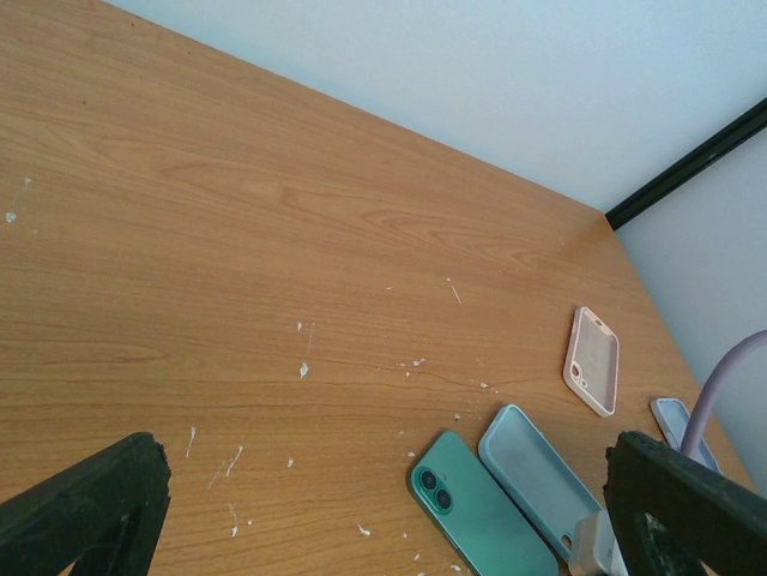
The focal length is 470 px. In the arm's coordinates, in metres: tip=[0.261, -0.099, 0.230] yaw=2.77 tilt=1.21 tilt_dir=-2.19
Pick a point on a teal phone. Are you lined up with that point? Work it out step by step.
Teal phone: at (451, 485)
Where the gripper would land, going straight down: below the image
Offset right in the image ≈ 0.201 m
Offset up in the image ≈ 0.087 m
Image right, in the arm's axes = (cos(yaw), sin(yaw)) = (cos(2.77), sin(2.77)) = (-0.932, 0.363)
Image up, in the arm's axes = (-sin(yaw), cos(yaw)) = (-0.363, -0.932)
Move = offset right × image right + offset up × image up = 0.201 × (-0.932, 0.363) + 0.087 × (-0.363, -0.932) = (-0.219, -0.008) m
New position = tip + move = (0.261, -0.099) + (-0.219, -0.008) = (0.042, -0.107) m
Length of the move = √((-0.219)² + (-0.008)²) = 0.219 m
Lined up (within 0.02 m)? 0.219 ≥ 0.02, so no
